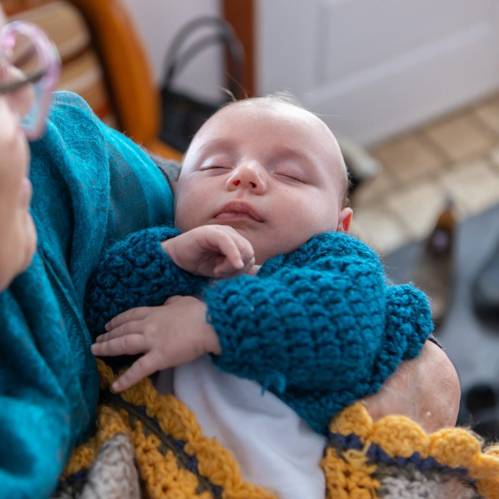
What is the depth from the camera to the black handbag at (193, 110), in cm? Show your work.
Opposite edges: (195, 18), (184, 152)
True size parallel to the image plane ≈ 16.1 cm
Size in the image = sqrt((195 - 184)^2 + (152 - 18)^2) = 134 px
Focal length ≈ 920 px
Depth = focal length * true size / size in the image = 920 * 16.1 / 134 = 110.5 cm
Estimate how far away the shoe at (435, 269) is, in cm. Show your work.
Opposite edges: (446, 198), (441, 322)
True size parallel to the image plane ≈ 13.7 cm
Size in the image = sqrt((446 - 441)^2 + (322 - 198)^2) = 124 px
Depth = focal length * true size / size in the image = 920 * 13.7 / 124 = 101.6 cm
